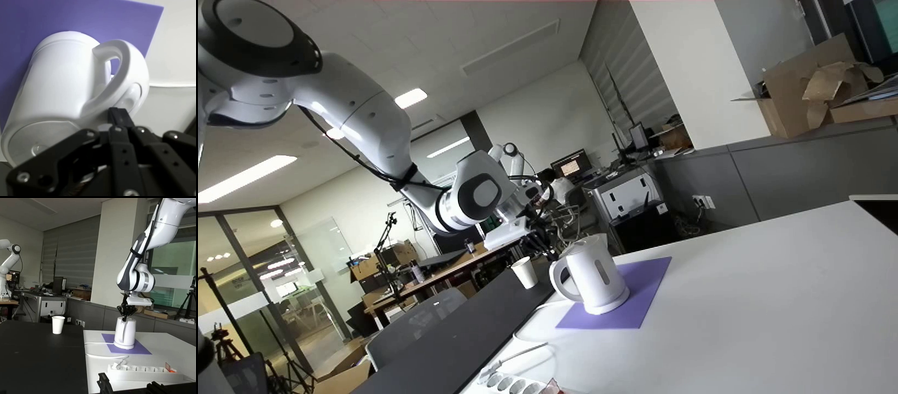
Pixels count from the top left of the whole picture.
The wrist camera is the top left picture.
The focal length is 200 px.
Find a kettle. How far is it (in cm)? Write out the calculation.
Location: (54, 82)
Endpoints: (10, 110), (142, 55)
Span in the image = √((142 − 10)² + (110 − 55)²) = 143 px
Real span ≈ 14.5 cm
Depth = focal length × real span ÷ span in the image = 200 × 14.5 ÷ 143 = 20.3 cm
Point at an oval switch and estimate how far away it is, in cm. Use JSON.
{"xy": [131, 98], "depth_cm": 17.5}
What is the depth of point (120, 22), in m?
0.293
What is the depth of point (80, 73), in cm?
22.4
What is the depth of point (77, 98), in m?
0.191
